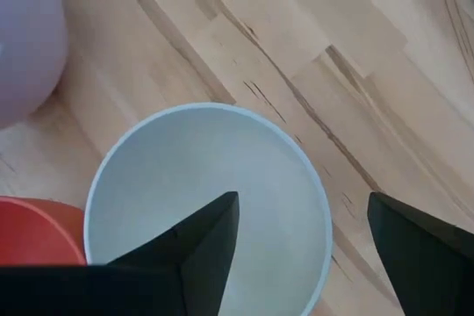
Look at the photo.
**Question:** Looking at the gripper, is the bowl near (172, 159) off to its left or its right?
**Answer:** For the bowl near (172, 159), it's left.

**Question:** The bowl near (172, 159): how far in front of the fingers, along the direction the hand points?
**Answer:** 0.094 meters in the pointing direction.

